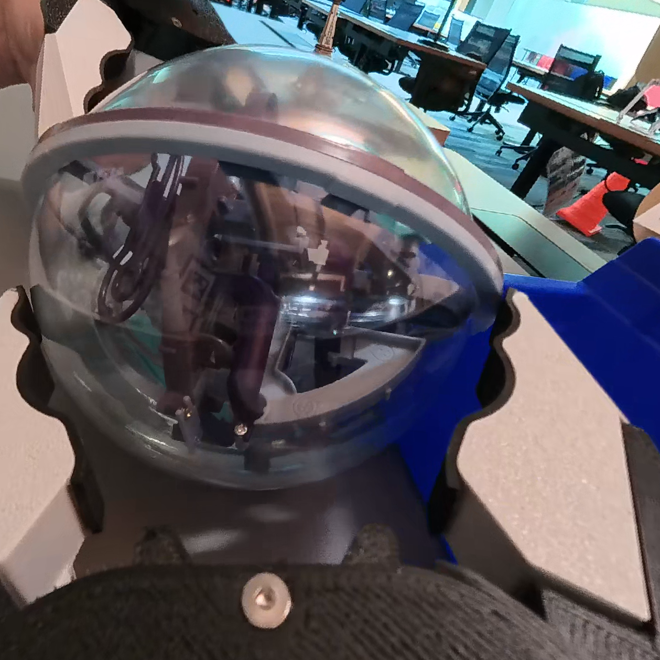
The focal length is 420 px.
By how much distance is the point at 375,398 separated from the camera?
121 millimetres

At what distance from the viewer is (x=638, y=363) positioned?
32.4cm

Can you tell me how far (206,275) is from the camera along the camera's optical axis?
9.8 centimetres

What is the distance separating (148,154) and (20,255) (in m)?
0.206

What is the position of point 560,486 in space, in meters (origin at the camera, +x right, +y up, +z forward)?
(0.035, -0.024, 0.075)

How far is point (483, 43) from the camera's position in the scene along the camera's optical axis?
3839 mm

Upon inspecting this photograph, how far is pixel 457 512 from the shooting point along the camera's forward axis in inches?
2.91

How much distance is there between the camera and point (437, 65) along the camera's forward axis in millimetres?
3255

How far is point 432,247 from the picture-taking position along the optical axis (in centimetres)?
10.5

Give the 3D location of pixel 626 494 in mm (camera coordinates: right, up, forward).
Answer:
(44, -25, 76)

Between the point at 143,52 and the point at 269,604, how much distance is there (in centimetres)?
24.3

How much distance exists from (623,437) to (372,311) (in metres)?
0.053

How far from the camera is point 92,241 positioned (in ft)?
0.323

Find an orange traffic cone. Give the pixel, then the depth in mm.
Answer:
[590, 203], 3353 mm
